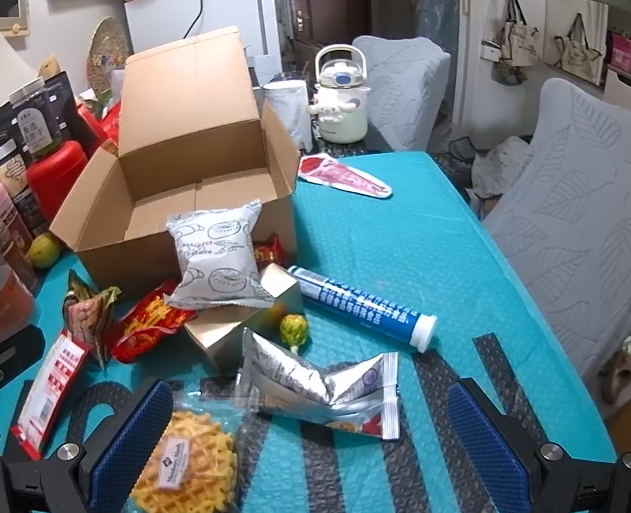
Input: Kindly provide the distance between the bubbly teal table at 507,290 and the white pillow pack at 217,258.
[A] 7.4 cm
[B] 28.1 cm
[C] 14.4 cm
[D] 3.8 cm
Output: B
Input: What's the depth of the point at 530,46 in this frame?
[A] 80.3 cm
[B] 45.0 cm
[C] 143.2 cm
[D] 255.5 cm
Output: C
Input: Can you estimate how far the point at 437,504 is from the point at 530,46?
[A] 121.5 cm
[B] 438.8 cm
[C] 230.9 cm
[D] 834.1 cm
Output: C
Input: Report the depth value at the bubbly teal table at 507,290.
[A] 30.3 cm
[B] 12.9 cm
[C] 46.5 cm
[D] 19.8 cm
Output: A
